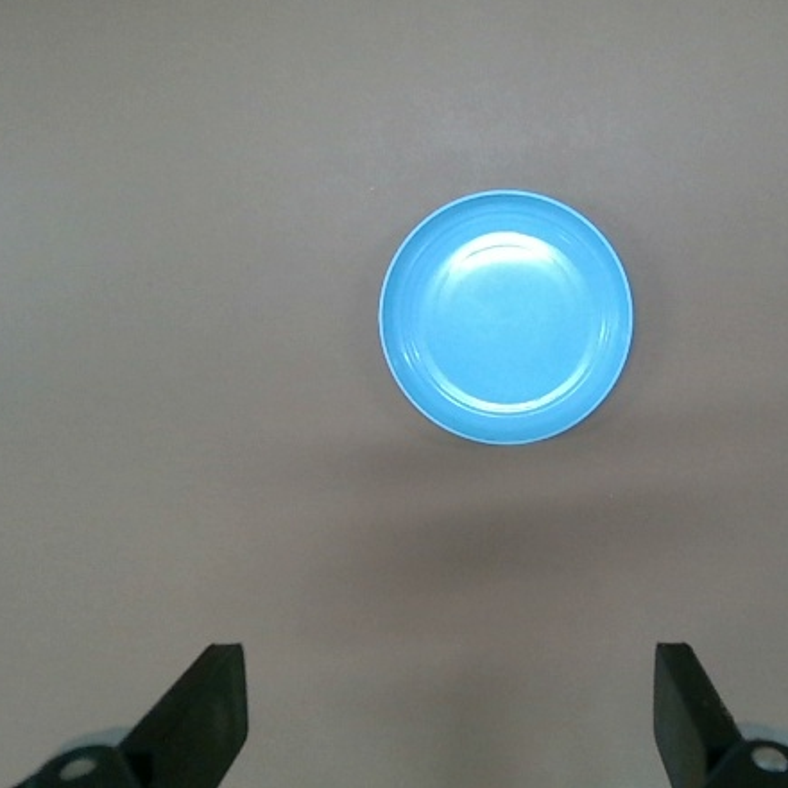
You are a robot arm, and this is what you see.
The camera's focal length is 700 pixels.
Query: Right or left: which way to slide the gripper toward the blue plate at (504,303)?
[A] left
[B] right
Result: B
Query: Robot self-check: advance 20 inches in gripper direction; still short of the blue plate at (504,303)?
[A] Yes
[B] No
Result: B
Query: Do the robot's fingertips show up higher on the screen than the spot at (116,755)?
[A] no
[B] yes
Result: B
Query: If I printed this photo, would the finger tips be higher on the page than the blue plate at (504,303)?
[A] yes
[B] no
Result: B
